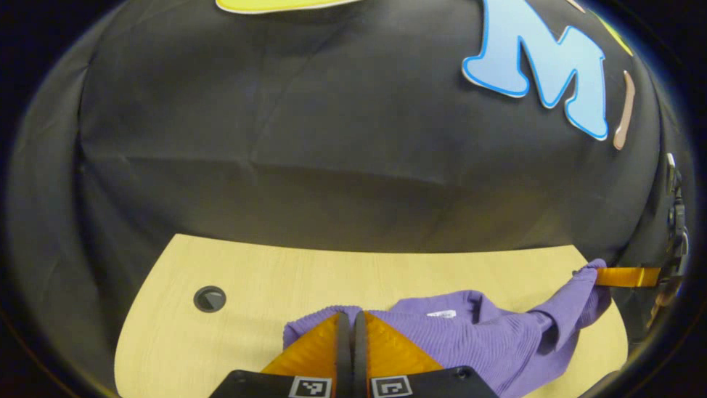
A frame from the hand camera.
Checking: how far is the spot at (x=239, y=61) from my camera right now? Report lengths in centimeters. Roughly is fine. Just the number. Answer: 26
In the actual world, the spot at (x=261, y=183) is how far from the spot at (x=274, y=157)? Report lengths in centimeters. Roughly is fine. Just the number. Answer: 5
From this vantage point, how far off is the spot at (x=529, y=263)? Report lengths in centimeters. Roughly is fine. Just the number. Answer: 44
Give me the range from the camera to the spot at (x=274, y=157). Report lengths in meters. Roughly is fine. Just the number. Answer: 0.33
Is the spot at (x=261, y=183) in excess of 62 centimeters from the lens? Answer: No
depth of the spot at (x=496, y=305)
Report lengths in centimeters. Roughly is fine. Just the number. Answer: 33
